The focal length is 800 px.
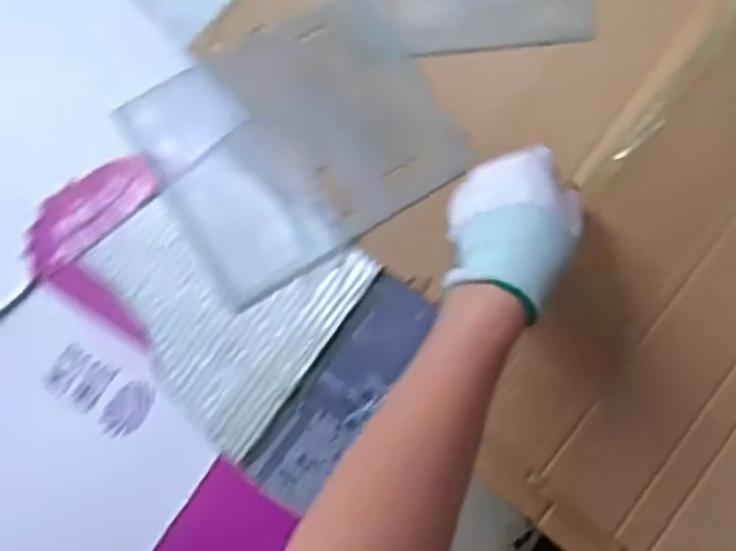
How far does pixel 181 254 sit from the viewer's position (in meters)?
0.64

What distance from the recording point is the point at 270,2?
683 mm

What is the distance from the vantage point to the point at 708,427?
1.791ft

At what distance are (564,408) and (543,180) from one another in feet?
0.60

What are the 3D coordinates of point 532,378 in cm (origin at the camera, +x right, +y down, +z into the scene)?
(11.8, 7.3, 55.9)

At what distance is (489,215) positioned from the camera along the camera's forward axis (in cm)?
46.1

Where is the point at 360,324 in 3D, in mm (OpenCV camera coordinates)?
(-1, 36, 621)

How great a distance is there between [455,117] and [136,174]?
0.25 meters

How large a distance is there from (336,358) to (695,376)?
267 mm

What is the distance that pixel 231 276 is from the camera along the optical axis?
2.064ft

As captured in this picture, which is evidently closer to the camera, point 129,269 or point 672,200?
point 672,200

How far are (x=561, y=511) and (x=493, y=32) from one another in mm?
377

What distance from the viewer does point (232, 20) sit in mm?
683

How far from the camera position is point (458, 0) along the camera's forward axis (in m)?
0.65

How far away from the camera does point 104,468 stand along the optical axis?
0.62 metres

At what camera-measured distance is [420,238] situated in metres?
0.62

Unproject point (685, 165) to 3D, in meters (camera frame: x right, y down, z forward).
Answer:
(0.248, -0.086, 0.590)

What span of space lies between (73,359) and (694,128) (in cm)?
49.9

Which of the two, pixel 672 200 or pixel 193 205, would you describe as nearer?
pixel 672 200

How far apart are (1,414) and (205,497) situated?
0.510 ft
